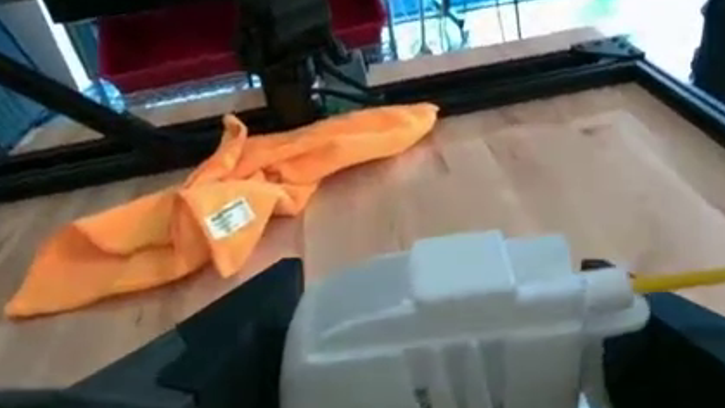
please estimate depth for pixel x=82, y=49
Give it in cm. 303.1
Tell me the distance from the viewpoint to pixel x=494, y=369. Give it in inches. 3.1
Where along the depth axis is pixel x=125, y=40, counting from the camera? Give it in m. 2.246
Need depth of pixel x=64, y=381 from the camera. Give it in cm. 36.9
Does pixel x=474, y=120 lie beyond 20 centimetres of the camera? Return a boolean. true
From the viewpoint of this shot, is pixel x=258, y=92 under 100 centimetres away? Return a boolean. true
